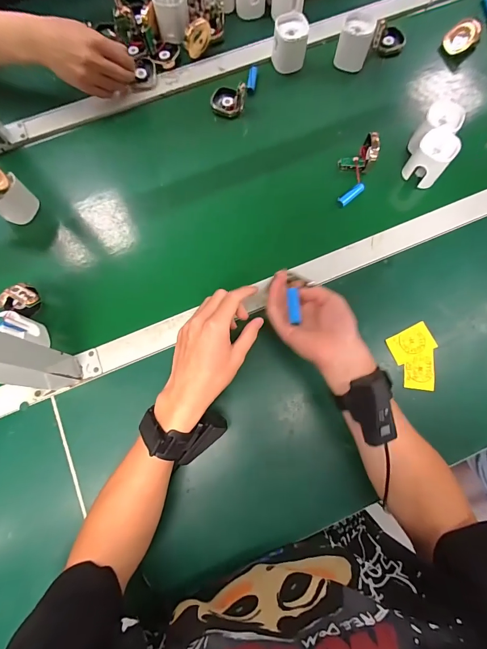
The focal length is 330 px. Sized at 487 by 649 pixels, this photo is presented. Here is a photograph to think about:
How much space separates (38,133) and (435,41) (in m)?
0.787

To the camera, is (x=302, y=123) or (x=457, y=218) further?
(x=302, y=123)

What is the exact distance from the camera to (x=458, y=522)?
0.342 m

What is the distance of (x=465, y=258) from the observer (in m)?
0.524

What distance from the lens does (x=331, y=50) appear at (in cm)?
63.9

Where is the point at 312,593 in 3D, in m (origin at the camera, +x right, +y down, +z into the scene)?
(0.060, 0.234, 0.290)

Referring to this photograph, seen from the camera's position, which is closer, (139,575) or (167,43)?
(139,575)

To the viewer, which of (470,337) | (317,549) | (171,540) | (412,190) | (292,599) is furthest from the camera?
(412,190)

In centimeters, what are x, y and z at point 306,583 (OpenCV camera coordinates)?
(5.8, 23.8, 30.6)

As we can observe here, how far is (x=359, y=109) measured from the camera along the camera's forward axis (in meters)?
0.604

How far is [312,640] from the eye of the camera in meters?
0.231

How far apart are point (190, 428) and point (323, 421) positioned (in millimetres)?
222

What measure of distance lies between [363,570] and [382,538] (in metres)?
0.063

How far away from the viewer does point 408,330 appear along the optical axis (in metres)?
0.493

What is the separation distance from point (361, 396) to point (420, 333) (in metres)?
0.220

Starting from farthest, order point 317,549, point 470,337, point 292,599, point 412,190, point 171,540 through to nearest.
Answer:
point 412,190 → point 470,337 → point 171,540 → point 317,549 → point 292,599

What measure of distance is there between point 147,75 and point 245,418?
63.8 centimetres

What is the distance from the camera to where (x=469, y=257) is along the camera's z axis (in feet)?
1.719

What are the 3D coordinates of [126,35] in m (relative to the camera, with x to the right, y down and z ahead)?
(-0.221, -0.547, 0.630)

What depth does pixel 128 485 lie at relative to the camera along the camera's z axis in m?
0.349

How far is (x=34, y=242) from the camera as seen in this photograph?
0.555 m

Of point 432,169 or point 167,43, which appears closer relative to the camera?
point 432,169

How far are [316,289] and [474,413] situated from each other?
293mm
